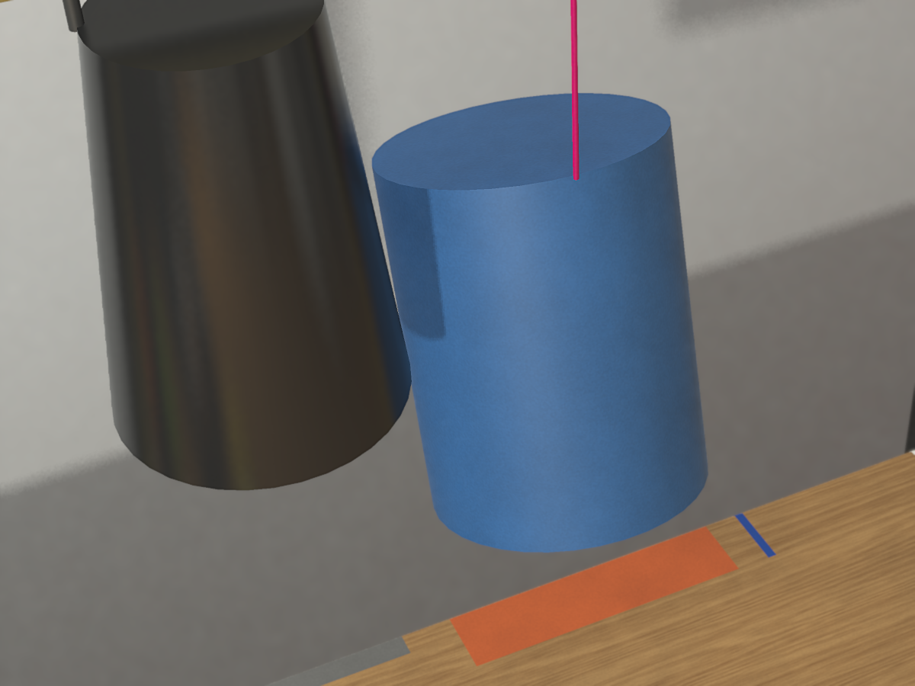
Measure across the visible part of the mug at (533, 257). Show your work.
Physical span ≈ 12.8 cm
Edges: (516, 98), (566, 551)
Span in pixels = √((566 − 516)² + (551 − 98)²) = 456 px
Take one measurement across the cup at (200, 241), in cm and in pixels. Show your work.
Physical span ≈ 6.2 cm
Edges: (97, 251), (378, 226)
Span in pixels = √((378 − 97)² + (251 − 226)²) = 282 px
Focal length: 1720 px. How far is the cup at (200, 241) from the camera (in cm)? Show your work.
Depth = focal length × physical span ÷ span in pixels = 1720 × 6.2 ÷ 282 = 37.8 cm
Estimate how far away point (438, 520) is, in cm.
116.2
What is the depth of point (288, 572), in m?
1.133
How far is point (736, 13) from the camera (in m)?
1.017
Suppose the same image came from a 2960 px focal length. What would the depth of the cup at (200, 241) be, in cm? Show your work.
Depth = focal length × physical span ÷ span in pixels = 2960 × 6.2 ÷ 282 = 65.1 cm
